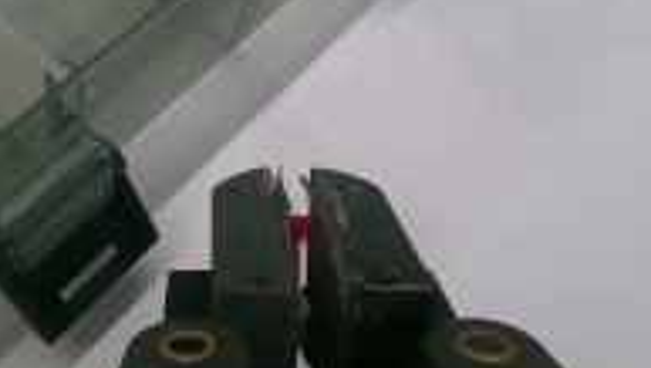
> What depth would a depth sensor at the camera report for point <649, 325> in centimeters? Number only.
16.3
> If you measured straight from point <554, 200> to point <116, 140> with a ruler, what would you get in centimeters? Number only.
9.6
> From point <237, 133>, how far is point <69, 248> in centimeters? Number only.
5.1
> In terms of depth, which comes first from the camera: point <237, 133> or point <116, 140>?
point <116, 140>
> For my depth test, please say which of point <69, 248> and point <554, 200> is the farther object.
point <554, 200>
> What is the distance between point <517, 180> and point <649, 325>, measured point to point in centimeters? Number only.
4.0
